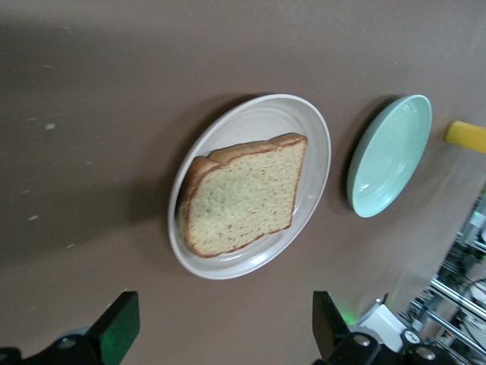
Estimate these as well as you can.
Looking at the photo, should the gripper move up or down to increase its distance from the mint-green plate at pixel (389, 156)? down
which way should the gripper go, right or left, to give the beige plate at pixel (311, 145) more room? left
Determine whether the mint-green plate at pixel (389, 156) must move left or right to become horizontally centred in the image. left
